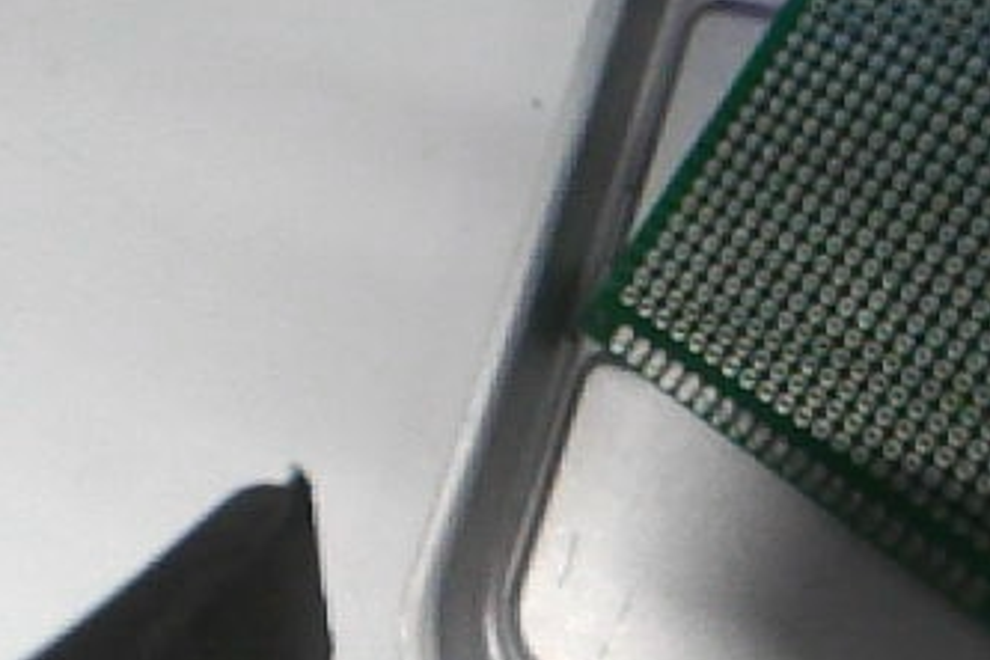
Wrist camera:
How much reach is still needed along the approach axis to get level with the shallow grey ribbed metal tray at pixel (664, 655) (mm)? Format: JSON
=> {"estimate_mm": 37}
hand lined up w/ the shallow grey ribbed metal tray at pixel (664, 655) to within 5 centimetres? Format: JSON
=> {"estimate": true}
